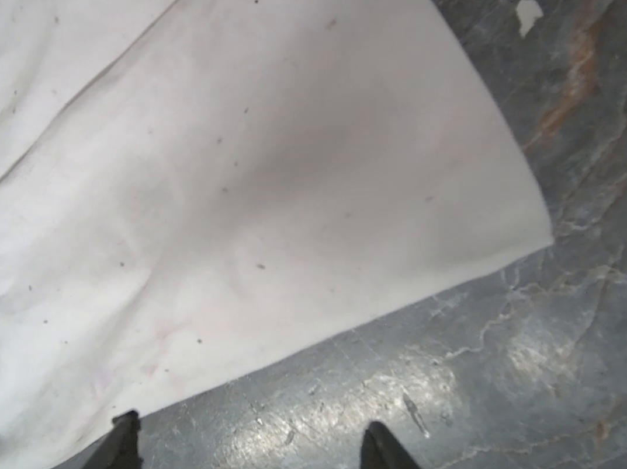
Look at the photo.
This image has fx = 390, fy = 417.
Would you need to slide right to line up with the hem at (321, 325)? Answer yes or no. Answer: yes
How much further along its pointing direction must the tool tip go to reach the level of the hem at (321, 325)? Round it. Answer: 7 cm forward.
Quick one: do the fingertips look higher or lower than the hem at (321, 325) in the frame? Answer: Lower.
